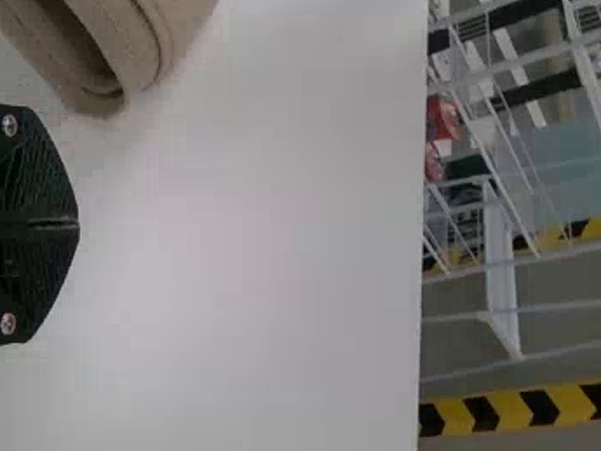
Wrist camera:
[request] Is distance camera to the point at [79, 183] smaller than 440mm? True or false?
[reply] true
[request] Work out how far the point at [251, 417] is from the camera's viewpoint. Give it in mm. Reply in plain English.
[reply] The depth of the point at [251, 417] is 368mm.
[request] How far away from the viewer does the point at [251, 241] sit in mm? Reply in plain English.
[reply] Along the camera's viewing axis, the point at [251, 241] is 410mm out.
